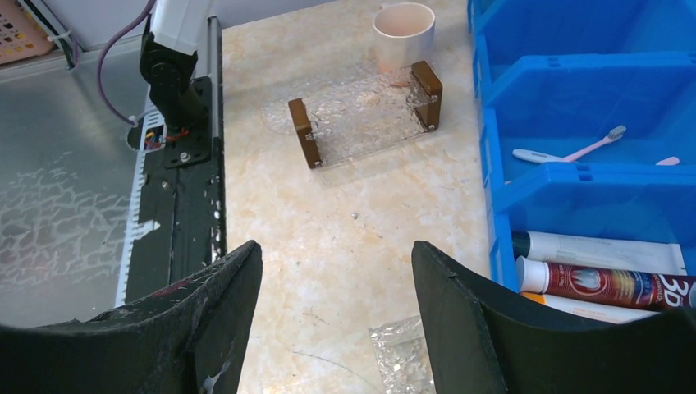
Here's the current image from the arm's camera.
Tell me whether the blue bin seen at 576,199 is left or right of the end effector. right
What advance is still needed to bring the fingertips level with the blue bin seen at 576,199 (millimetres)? about 126 millimetres
